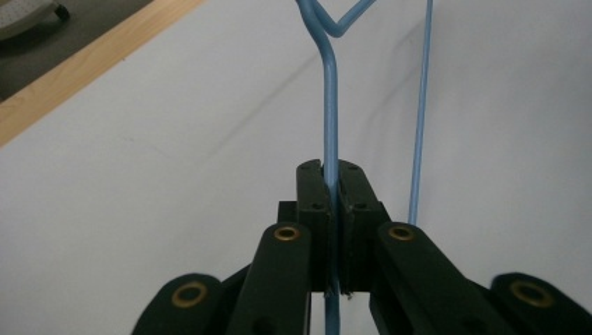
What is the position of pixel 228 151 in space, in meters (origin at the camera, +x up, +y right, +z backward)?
(0.013, -0.055, -0.246)

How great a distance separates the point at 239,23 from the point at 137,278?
0.26 meters

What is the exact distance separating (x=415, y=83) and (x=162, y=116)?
22.3 centimetres

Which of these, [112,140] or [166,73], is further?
[166,73]

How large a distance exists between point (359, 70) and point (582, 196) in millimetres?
182

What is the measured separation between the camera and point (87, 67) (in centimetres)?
34.7

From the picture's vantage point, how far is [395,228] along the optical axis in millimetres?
69

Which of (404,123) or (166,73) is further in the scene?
(166,73)

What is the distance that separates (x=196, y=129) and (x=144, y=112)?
0.06 m

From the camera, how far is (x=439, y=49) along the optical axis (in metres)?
0.27

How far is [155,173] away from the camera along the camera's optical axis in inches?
9.65

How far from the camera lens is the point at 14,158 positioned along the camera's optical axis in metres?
0.27

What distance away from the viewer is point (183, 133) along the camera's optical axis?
10.26 inches

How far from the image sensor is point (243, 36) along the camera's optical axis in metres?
0.31

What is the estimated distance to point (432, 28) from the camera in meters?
0.28

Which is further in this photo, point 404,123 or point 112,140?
point 112,140

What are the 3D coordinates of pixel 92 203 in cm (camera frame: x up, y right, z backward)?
(-2.8, -16.2, -24.0)
